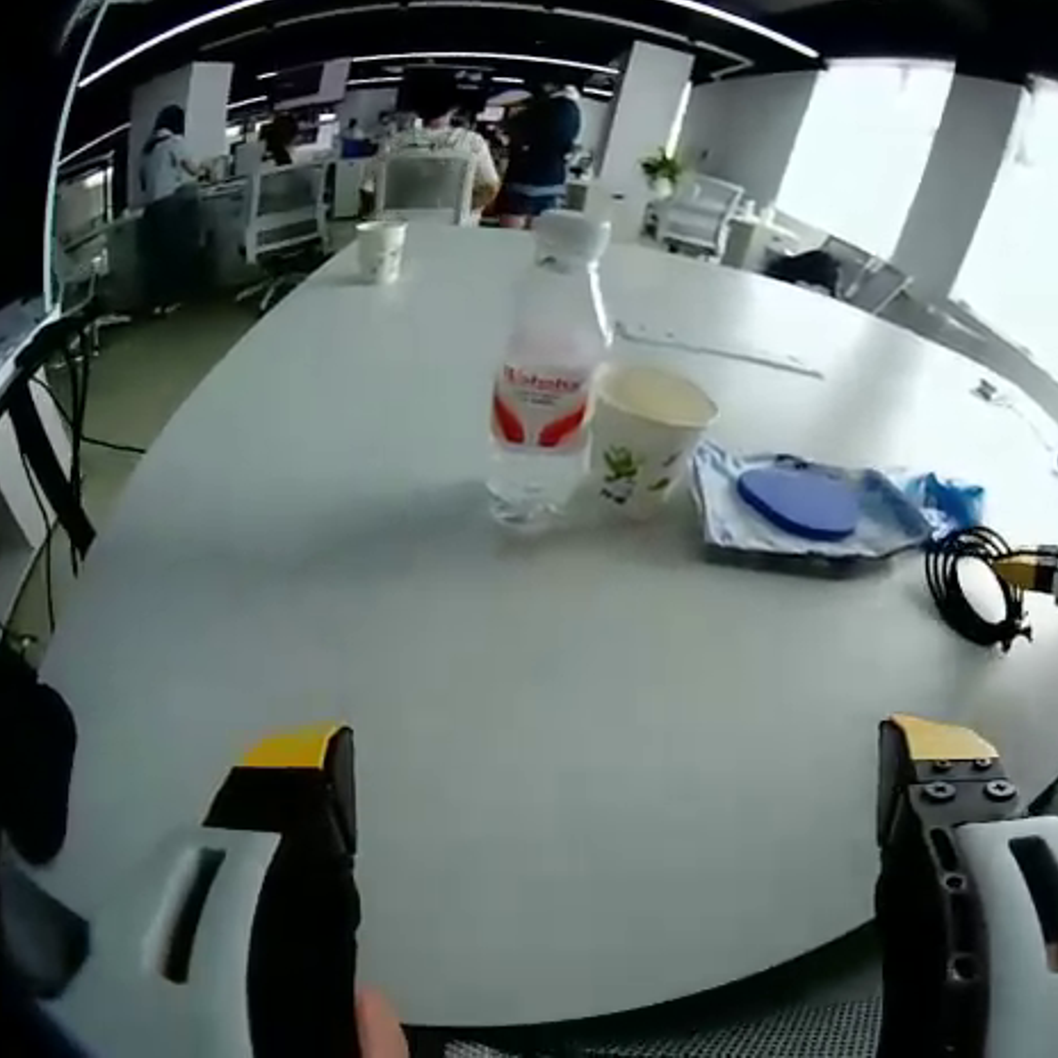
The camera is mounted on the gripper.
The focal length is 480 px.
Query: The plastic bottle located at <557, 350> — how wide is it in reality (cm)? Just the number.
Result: 4.3
